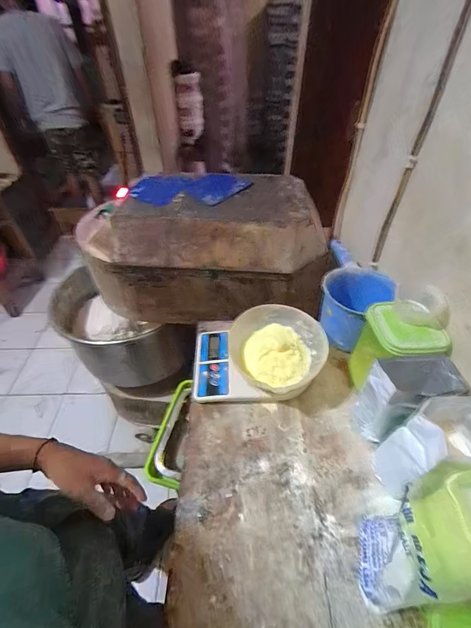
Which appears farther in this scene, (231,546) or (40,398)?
(40,398)

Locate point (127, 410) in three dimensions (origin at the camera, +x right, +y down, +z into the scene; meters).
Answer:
(-0.460, 0.412, 1.251)

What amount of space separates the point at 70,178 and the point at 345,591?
2.910 meters

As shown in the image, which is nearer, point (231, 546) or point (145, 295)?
point (231, 546)

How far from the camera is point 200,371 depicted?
54.7cm

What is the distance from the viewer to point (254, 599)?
34.9 cm

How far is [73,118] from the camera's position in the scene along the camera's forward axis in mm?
1703

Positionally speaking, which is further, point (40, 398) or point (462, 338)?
point (40, 398)

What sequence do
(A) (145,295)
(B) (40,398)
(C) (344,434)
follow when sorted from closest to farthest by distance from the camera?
(C) (344,434), (A) (145,295), (B) (40,398)

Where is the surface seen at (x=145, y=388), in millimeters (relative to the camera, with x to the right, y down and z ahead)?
(-338, 279, 1099)

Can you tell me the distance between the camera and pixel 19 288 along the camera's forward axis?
6.087ft

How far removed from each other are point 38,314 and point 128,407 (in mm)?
1015

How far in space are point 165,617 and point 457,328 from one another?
0.518 m

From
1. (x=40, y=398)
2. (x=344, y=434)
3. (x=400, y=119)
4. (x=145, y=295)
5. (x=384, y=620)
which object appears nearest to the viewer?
(x=384, y=620)

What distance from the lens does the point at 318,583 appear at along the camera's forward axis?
361 millimetres

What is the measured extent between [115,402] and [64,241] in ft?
4.696

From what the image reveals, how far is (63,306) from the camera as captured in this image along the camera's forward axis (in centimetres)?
120.0

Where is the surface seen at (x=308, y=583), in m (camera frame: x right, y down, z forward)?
(0.090, 0.331, 0.360)

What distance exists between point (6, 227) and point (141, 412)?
1.346 m

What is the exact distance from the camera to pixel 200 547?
382 mm

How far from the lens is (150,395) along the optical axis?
44.26 inches

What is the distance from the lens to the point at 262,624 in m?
0.335

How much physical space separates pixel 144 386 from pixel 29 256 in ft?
4.441
